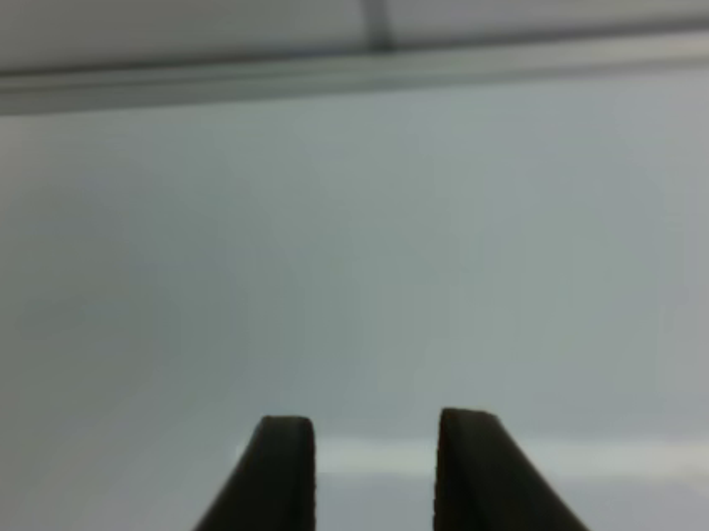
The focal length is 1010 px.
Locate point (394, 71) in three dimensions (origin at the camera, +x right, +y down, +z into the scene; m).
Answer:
(0.017, -0.083, 0.431)

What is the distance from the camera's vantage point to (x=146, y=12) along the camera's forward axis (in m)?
0.434

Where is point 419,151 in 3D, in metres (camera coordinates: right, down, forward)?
(0.027, -0.047, 0.416)

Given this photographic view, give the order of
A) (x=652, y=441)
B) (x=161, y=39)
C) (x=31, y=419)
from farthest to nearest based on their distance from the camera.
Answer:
(x=161, y=39), (x=31, y=419), (x=652, y=441)

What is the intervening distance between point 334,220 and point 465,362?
79mm

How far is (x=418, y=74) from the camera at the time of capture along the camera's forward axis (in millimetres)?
428

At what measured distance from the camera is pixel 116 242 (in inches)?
16.85

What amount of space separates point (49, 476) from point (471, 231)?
19.4cm

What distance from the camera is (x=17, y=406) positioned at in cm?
41.3

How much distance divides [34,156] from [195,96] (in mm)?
76

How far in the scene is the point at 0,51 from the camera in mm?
465

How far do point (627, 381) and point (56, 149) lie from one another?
10.29 inches

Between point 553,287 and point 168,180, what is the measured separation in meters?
0.169

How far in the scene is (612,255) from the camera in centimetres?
39.2

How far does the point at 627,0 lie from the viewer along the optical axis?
41.7 cm

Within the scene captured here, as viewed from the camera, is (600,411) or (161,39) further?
(161,39)

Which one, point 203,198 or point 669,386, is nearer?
point 669,386

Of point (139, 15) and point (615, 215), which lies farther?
point (139, 15)

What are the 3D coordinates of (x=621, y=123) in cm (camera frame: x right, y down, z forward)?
(10.7, -5.7, 40.8)

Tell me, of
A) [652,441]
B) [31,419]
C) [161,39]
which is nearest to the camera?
[652,441]

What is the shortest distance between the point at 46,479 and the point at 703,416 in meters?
0.253

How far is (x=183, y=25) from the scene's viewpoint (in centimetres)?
44.2

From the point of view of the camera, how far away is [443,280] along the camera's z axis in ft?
1.303
